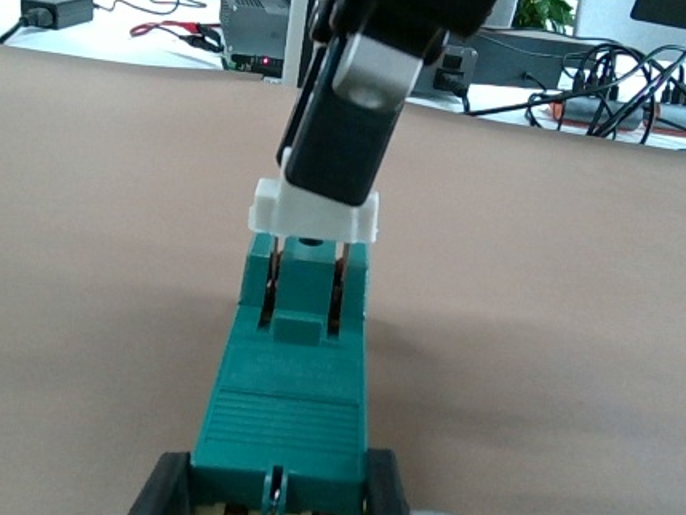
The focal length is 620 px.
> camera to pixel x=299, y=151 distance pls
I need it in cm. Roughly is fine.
18 centimetres
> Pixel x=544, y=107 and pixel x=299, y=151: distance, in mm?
616 millimetres
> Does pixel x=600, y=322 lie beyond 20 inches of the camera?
no
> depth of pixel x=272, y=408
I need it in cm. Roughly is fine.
16 centimetres
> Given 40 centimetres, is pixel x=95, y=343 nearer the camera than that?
yes
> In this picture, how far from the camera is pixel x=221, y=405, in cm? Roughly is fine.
16 centimetres
